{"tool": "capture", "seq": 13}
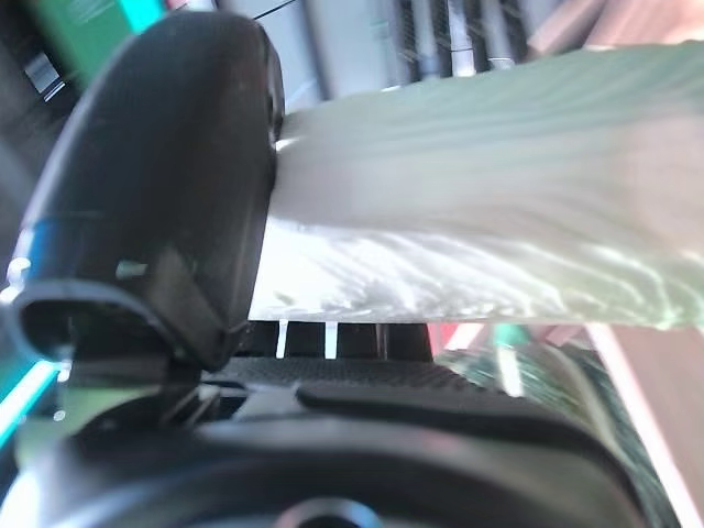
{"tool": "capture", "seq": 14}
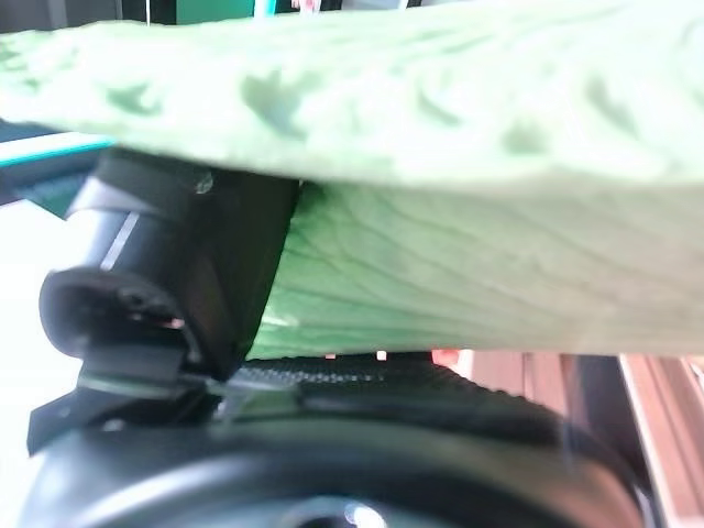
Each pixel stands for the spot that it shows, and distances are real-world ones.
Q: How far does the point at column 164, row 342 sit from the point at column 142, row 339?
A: 0.4cm.
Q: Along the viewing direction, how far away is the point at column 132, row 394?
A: 5.2cm.
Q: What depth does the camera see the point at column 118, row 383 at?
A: 5.2cm.
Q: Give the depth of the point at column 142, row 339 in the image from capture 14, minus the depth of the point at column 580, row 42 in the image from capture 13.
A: -44.7cm.
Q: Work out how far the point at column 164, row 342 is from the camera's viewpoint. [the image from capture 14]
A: 5.5cm.
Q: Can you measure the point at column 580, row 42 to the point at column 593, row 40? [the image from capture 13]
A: 1.7cm.
